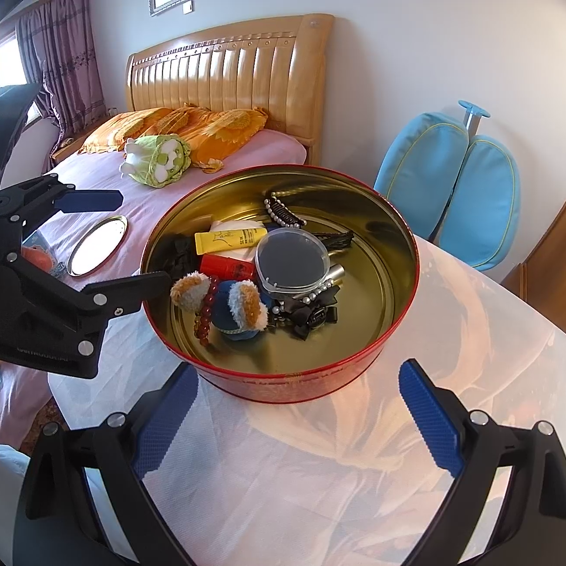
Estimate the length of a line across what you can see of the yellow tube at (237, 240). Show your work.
Actual size: about 7.0 cm
Endpoints: (195, 244), (261, 238)
Size in pixels = sqrt((261 - 195)^2 + (244 - 238)^2) = 66 px
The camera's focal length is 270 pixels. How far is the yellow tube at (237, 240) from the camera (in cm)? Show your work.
Distance from the camera = focal length * actual size / size in pixels = 270 * 7.0 / 66 = 28.6 cm
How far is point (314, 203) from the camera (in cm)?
34.9
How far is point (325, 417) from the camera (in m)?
0.222
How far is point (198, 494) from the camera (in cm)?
17.3
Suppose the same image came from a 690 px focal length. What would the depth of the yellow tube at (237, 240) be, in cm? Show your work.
Distance from the camera = focal length * actual size / size in pixels = 690 * 7.0 / 66 = 73.2 cm
